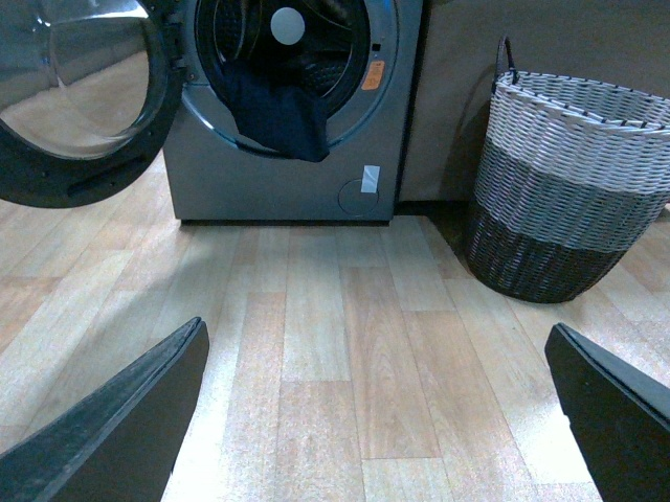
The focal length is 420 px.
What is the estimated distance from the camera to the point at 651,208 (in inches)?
31.87

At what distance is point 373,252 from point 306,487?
25.13 inches

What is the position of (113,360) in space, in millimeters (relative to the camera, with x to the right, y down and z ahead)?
(-419, 196, 787)

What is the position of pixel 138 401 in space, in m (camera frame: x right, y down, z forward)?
(-0.035, 0.025, 0.073)

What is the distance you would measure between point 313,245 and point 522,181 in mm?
537

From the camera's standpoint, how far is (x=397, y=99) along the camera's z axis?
100.5 cm

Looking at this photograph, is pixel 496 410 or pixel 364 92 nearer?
pixel 496 410

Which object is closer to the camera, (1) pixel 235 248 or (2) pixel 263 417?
(2) pixel 263 417

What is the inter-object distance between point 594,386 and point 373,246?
3.490 ft

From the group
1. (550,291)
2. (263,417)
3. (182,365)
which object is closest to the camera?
(182,365)

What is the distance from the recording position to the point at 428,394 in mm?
766

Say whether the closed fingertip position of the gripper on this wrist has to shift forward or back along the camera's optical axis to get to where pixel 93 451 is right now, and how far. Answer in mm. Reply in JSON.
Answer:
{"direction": "back", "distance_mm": 39}

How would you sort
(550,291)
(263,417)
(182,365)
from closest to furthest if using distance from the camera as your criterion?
1. (182,365)
2. (263,417)
3. (550,291)

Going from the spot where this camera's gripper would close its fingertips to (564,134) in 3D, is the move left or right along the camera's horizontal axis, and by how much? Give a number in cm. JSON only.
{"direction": "right", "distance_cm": 42.5}

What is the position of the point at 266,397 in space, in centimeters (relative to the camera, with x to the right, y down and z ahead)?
(-12.1, 25.1, 74.2)

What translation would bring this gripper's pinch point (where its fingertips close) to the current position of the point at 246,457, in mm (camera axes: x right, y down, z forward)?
(-147, 293, 542)

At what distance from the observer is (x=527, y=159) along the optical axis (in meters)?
0.845

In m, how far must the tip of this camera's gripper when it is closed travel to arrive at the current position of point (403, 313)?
0.858

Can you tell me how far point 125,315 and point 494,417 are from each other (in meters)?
0.764

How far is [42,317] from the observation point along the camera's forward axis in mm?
870

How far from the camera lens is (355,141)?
3.472 feet

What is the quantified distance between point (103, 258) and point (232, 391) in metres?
0.557

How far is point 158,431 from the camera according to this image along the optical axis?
3.17 inches

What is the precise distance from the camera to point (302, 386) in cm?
76.7

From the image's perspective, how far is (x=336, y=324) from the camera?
2.937ft

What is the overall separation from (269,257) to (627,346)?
2.751ft
